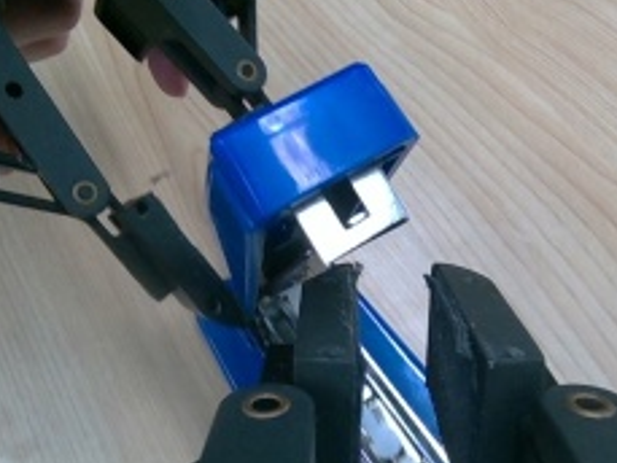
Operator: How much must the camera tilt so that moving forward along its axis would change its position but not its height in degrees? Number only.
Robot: 57
